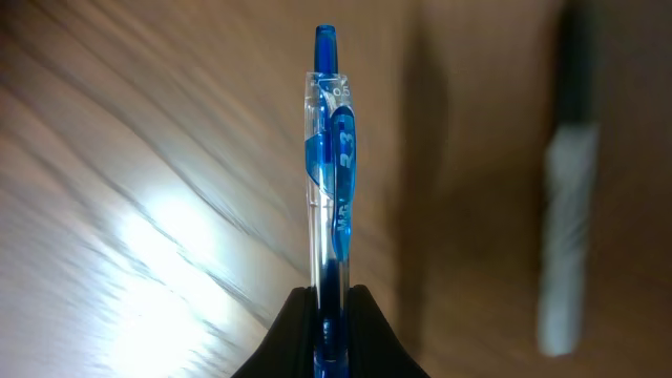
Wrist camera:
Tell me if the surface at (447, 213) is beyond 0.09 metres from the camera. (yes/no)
yes

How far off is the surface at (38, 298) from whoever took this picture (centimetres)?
15.2 centimetres

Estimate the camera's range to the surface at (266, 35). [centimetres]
13.2 centimetres

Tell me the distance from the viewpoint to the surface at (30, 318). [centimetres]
15.4 centimetres

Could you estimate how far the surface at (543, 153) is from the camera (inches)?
5.2 inches

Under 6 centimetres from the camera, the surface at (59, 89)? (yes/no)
no

